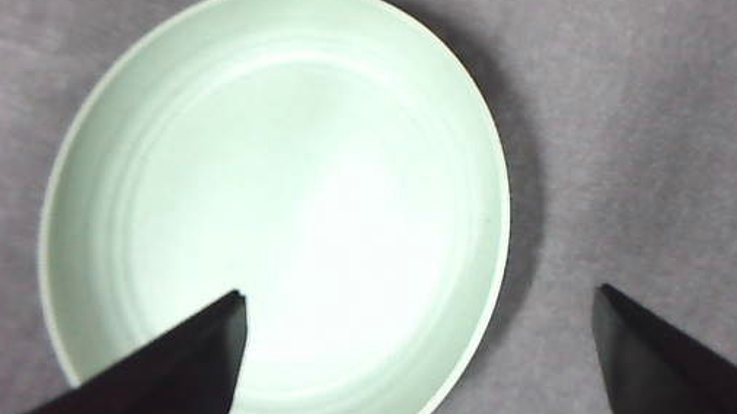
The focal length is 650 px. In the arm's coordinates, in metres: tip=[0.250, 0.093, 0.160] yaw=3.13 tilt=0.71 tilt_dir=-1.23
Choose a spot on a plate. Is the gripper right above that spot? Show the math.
Plate: pixel (133, 139)
Spot straight below the gripper: (523, 328)
Error right in the image ≈ -0.168 m
Error up in the image ≈ 0.081 m
Image right, in the arm's axes = (cos(yaw), sin(yaw)) = (cos(3.13), sin(3.13)) = (-1.000, 0.012)
Image up, in the arm's axes = (-sin(yaw), cos(yaw)) = (-0.012, -1.000)
Move = error right × image right + error up × image up = -0.168 × (-1.000, 0.012) + 0.081 × (-0.012, -1.000) = (0.167, -0.083) m
Target = tip + move = (0.250, 0.093) + (0.167, -0.083) = (0.417, 0.010) m
Distance to move = √(0.167² + (-0.083)²) = 0.186 m
Lined up (within 0.02 m)? 0.186 ≥ 0.02, so no
